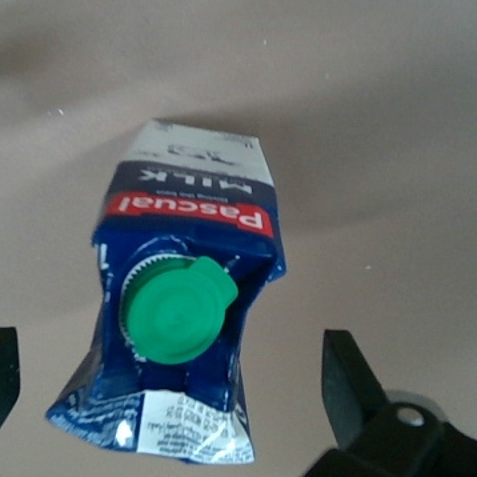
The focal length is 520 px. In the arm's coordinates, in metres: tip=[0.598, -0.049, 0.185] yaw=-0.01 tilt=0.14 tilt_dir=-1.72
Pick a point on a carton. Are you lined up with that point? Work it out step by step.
Carton: pixel (179, 300)
Going straight down, the gripper lands at: (170, 360)
Gap right in the picture ≈ 0.004 m
Gap up in the picture ≈ 0.025 m
Picture right, in the arm's axes = (cos(yaw), sin(yaw)) = (cos(-0.01), sin(-0.01)) = (1.000, -0.010)
Picture up, in the arm's axes = (-sin(yaw), cos(yaw)) = (0.010, 1.000)
Move = gap right × picture right + gap up × picture up = 0.004 × (1.000, -0.010) + 0.025 × (0.010, 1.000) = (0.004, 0.025) m
Target = tip + move = (0.598, -0.049) + (0.004, 0.025) = (0.602, -0.024) m
Distance to move = √(0.004² + 0.025²) = 0.025 m
Lined up (within 0.02 m)? 0.025 ≥ 0.02, so no
